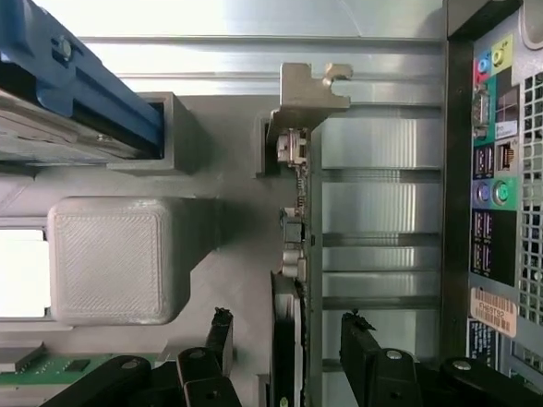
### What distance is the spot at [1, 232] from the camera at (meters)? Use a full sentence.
The spot at [1, 232] lies at roughly 0.202 m from the camera.

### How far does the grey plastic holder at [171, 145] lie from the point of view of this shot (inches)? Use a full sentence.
Along the camera's viewing axis, the grey plastic holder at [171, 145] is 7.0 in out.

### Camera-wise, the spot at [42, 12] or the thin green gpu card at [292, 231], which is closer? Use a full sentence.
Of the two, the spot at [42, 12] and the thin green gpu card at [292, 231], the one nearest the camera is the spot at [42, 12].

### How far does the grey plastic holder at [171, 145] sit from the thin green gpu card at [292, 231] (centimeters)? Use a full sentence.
The real-world distance between the thin green gpu card at [292, 231] and the grey plastic holder at [171, 145] is approximately 7.5 cm.

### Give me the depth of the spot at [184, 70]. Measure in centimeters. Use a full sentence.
From the viewpoint of this photo, the spot at [184, 70] is 22.3 cm away.

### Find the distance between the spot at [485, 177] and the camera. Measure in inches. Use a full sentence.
From the lens, the spot at [485, 177] is about 7.7 in away.

